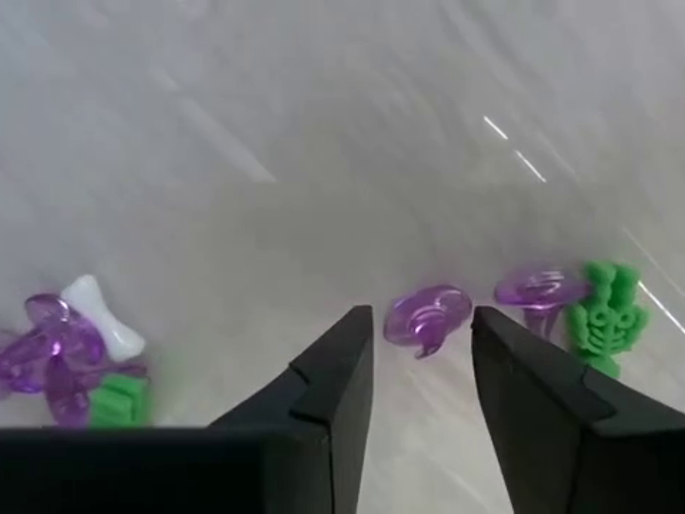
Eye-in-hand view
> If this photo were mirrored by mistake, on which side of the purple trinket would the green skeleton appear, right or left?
left
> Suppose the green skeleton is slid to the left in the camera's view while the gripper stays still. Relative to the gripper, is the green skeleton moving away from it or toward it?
toward it
